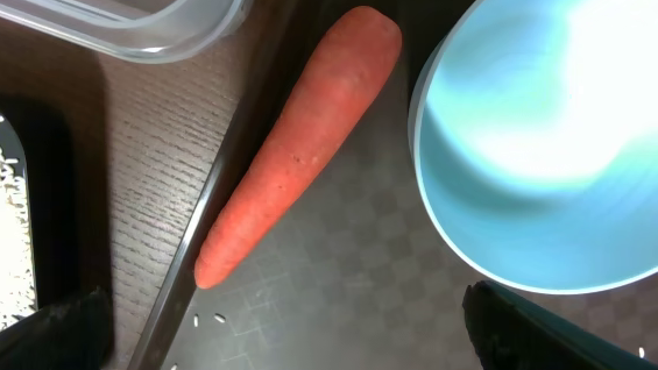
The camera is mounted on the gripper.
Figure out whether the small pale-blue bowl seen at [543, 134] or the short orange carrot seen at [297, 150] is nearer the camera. Should be the short orange carrot.
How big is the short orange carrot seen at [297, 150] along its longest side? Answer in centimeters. Around 14 cm long.
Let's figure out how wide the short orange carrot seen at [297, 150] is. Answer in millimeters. Roughly 25 mm.
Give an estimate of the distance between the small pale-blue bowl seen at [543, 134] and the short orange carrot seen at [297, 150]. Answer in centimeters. Around 11 cm, point to point.
